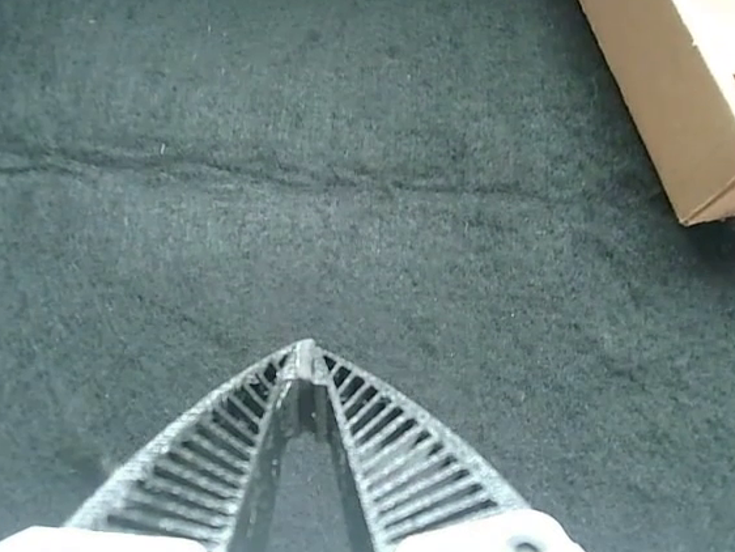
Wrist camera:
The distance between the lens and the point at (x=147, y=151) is 193 millimetres.
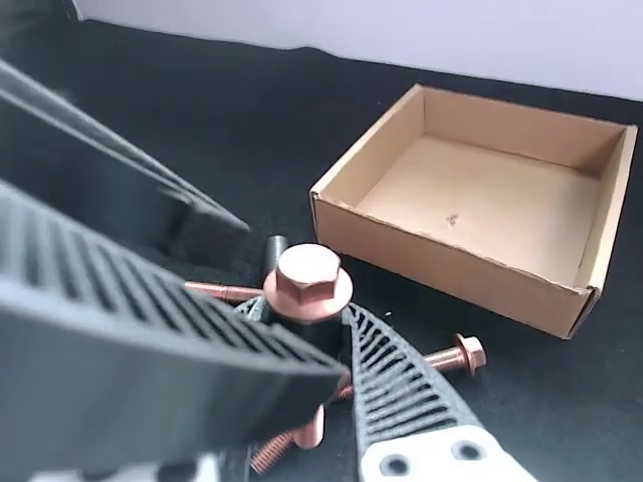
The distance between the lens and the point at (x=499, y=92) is 422 millimetres.
